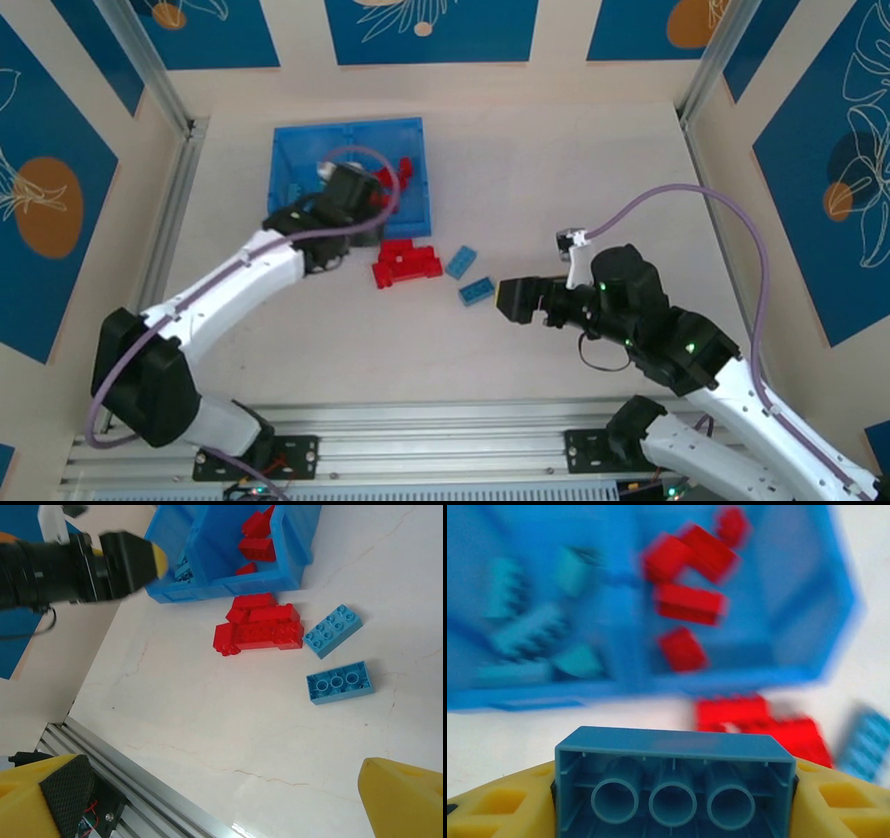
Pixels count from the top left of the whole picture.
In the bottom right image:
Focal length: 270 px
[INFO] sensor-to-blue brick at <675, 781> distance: 0.072 m
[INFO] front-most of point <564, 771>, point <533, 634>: point <564, 771>
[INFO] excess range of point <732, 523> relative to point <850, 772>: 0.054 m
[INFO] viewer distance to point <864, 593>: 0.303 m
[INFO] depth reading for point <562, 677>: 0.247 m
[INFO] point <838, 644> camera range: 0.191 m
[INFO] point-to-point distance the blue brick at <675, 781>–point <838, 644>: 0.175 m
